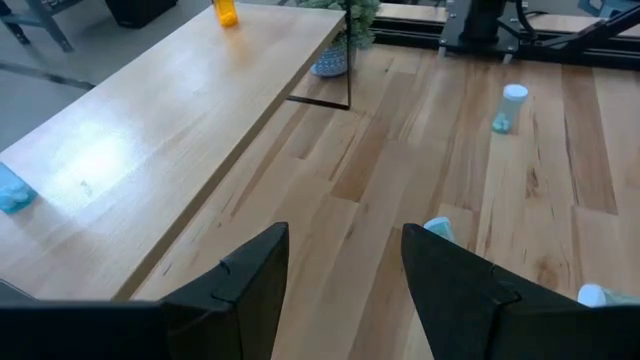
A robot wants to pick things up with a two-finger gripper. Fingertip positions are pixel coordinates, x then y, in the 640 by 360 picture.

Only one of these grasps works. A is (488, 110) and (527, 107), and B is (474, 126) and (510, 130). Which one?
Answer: A

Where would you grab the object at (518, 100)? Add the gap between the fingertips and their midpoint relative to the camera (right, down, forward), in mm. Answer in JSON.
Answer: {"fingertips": [[489, 105], [528, 115]], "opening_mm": 47, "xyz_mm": [243, -95, 420]}

